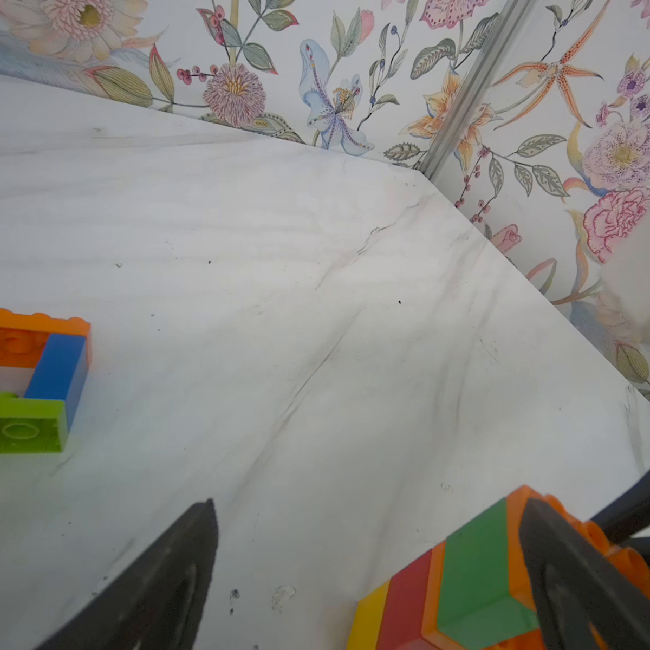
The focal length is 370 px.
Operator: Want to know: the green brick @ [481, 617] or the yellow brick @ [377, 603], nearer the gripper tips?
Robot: The green brick.
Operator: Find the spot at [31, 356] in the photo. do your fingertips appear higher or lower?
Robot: Lower.
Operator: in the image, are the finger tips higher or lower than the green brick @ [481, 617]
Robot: Higher.
